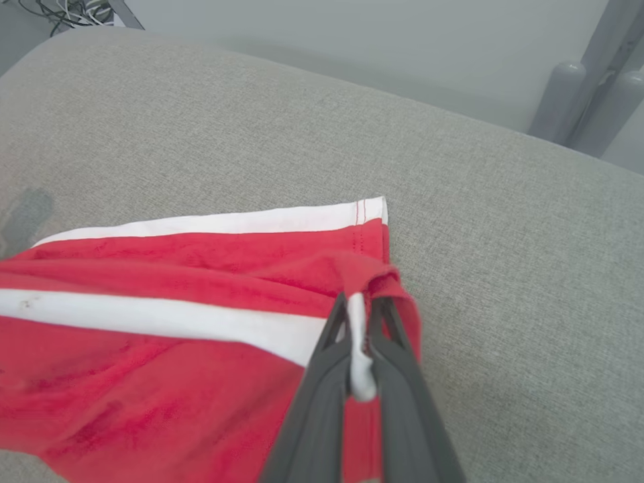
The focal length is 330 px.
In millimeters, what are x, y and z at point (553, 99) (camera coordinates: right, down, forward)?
(309, -191, 405)

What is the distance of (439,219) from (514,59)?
0.321 m

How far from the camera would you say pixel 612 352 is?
6.78 inches

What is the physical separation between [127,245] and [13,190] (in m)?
0.158

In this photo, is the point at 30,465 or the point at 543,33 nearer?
the point at 30,465

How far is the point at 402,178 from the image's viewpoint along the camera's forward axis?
0.812 feet

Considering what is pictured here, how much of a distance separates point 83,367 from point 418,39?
0.513 metres

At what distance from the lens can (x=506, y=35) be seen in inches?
14.73

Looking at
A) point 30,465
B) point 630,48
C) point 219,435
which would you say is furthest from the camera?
point 630,48

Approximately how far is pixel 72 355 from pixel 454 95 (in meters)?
0.542

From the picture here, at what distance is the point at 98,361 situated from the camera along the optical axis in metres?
0.201

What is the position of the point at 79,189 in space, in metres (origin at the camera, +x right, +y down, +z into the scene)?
(-0.201, -0.043, 0.293)

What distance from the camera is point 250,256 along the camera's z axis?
210 millimetres

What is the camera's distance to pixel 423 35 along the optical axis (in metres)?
0.439

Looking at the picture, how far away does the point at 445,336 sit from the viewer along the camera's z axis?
7.50 inches

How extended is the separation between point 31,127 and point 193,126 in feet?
0.582

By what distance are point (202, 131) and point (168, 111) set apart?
2.03 inches

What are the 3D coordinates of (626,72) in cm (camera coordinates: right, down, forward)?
(35.0, -19.6, 33.2)

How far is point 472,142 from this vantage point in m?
0.253

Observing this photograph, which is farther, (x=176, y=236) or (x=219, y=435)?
(x=176, y=236)

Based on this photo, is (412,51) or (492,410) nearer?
(492,410)

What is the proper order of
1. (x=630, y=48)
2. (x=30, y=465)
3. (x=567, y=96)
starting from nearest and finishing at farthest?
(x=30, y=465) < (x=630, y=48) < (x=567, y=96)

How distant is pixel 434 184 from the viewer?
24.2cm
